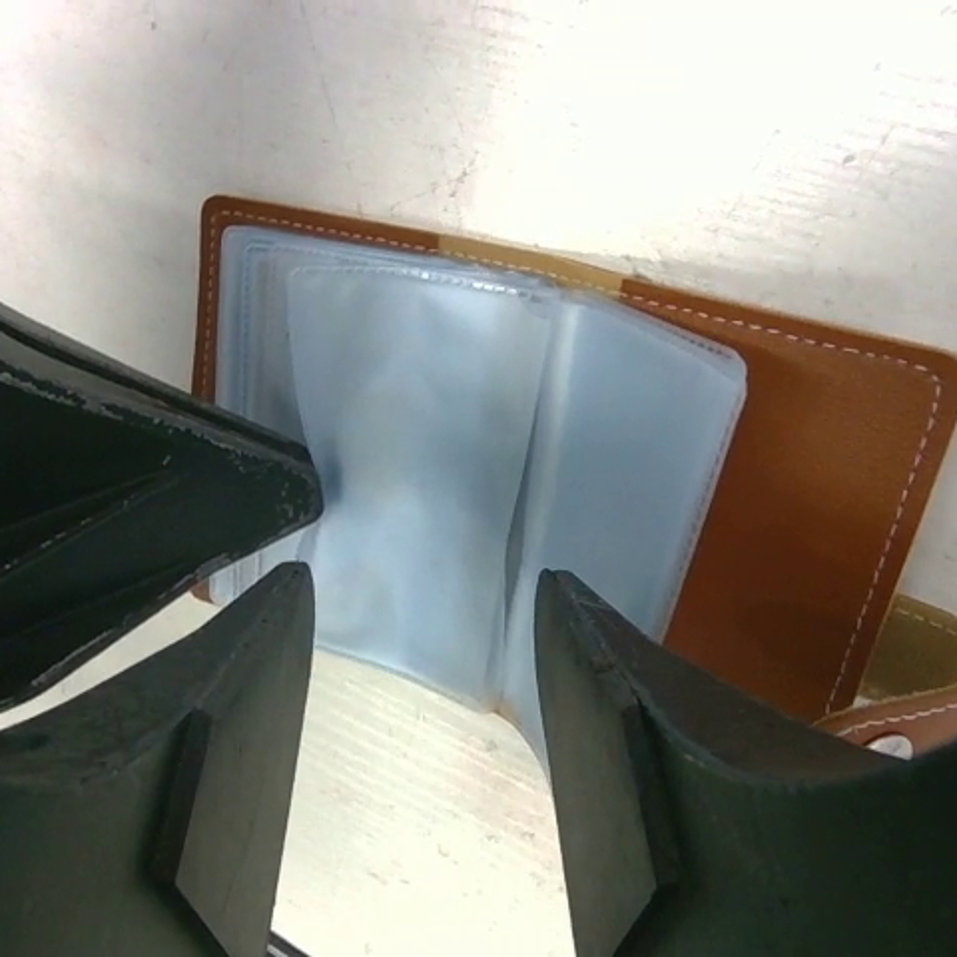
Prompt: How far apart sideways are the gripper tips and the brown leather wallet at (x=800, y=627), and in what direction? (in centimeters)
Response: 7.3 cm right, roughly.

